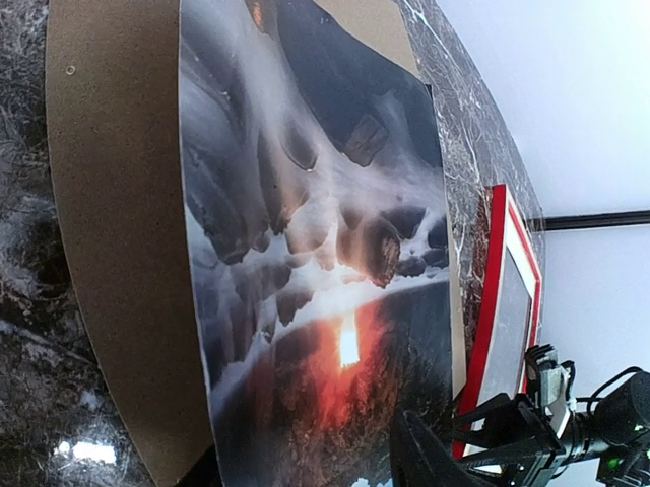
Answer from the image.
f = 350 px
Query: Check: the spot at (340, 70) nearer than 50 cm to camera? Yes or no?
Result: Yes
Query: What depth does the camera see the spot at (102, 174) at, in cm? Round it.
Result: It's 11 cm away.
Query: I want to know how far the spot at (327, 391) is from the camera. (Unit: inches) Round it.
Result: It's roughly 7 in from the lens.
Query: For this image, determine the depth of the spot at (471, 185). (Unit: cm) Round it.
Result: Approximately 38 cm.
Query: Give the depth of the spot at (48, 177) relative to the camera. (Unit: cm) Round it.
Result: Around 10 cm.
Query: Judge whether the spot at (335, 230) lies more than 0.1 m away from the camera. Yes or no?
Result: Yes
